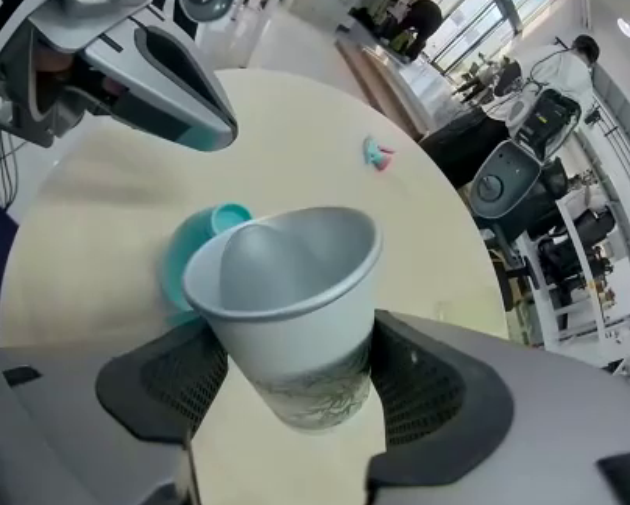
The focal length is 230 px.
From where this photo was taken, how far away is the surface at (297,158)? 35.0 centimeters.
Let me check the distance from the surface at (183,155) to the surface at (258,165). 10.3 centimeters.
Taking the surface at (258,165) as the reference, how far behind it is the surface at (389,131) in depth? 25.3 centimeters.
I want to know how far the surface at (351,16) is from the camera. 265.3 centimeters.
